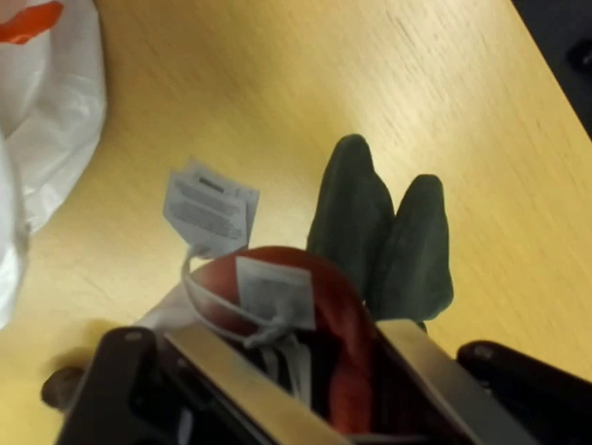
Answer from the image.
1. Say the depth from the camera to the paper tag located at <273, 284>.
13 cm
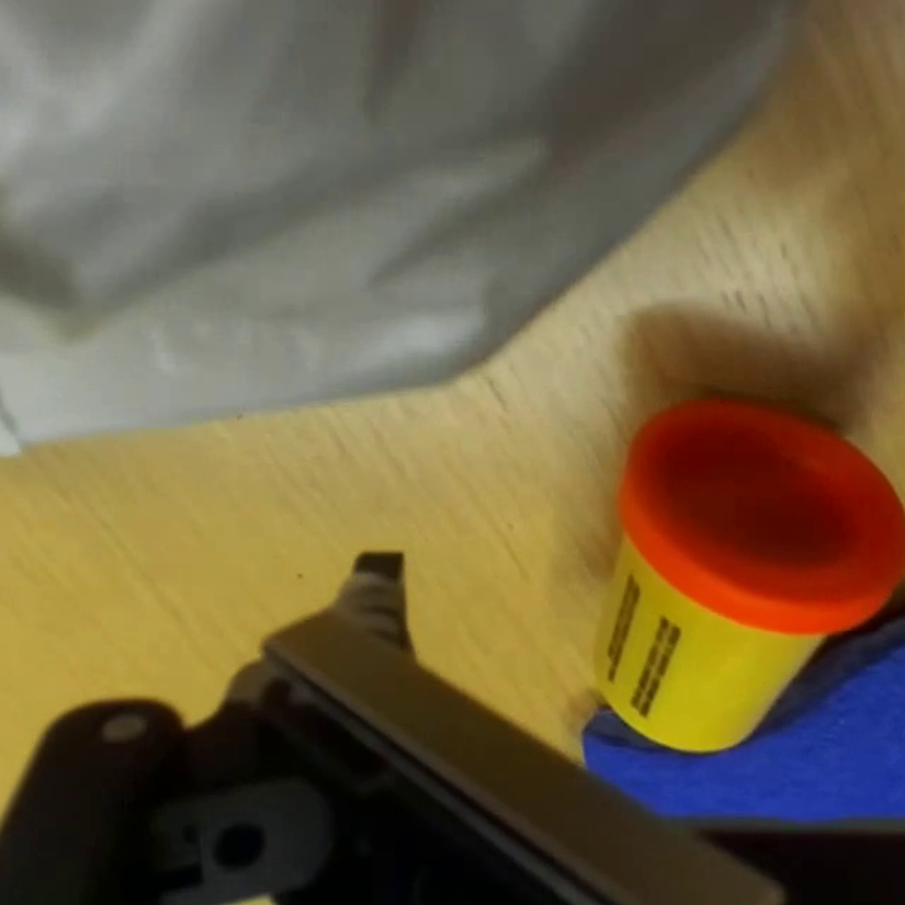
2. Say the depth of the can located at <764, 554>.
17 cm
